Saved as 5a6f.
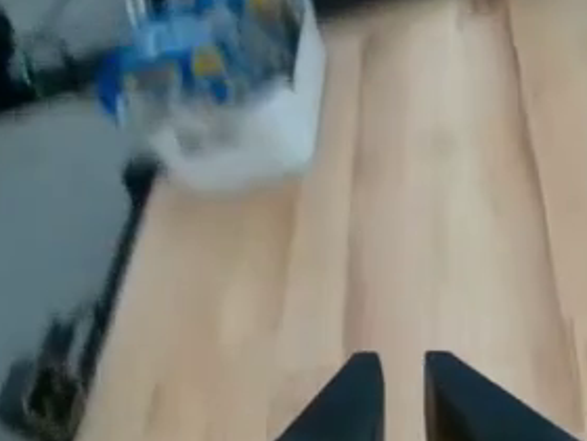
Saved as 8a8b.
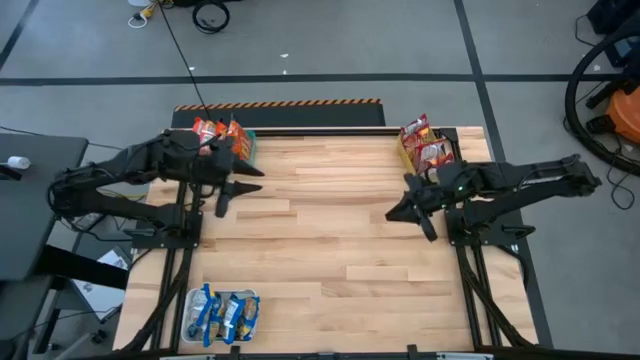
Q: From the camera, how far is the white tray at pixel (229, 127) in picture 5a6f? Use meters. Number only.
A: 0.53
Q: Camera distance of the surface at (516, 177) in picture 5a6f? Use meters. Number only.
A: 0.49
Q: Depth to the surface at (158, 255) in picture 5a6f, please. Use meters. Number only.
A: 0.60
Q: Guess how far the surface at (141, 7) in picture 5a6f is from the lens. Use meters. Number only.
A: 0.71
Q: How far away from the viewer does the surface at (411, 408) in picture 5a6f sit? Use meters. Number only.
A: 0.40
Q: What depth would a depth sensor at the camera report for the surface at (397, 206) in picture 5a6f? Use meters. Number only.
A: 0.52
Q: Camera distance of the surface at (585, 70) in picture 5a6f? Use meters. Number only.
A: 0.55
